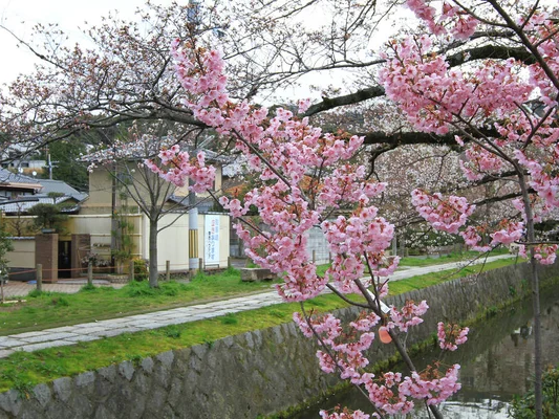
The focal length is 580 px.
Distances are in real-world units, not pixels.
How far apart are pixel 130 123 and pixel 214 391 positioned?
8.64 metres

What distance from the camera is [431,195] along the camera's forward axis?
3.92 m

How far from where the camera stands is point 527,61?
616 cm

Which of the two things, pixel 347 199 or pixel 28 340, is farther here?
pixel 28 340

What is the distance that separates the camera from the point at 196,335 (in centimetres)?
785

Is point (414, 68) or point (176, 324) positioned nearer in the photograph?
point (414, 68)

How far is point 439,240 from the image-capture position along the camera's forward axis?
26980 millimetres

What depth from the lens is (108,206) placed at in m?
21.4

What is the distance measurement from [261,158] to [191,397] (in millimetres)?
4384

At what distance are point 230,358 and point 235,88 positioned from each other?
3686 millimetres

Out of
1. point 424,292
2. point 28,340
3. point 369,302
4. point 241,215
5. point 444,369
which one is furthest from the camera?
point 424,292

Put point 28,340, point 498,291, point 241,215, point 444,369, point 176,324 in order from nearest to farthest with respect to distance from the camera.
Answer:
point 241,215, point 28,340, point 176,324, point 444,369, point 498,291

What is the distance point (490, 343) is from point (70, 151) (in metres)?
17.6

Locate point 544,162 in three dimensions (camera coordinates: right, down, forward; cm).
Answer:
(184, -32, 401)

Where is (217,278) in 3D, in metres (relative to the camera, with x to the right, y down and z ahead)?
(-1.72, 1.91, 16.01)

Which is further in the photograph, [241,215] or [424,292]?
[424,292]

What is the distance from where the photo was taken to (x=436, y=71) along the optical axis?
3.66m

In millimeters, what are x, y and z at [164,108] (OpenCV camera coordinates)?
(-1296, -1137, 6456)

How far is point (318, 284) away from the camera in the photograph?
3.68m

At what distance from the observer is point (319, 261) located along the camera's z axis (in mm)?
23790

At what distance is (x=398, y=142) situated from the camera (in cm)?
660

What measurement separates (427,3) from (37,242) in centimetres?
1707

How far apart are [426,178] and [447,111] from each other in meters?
14.3
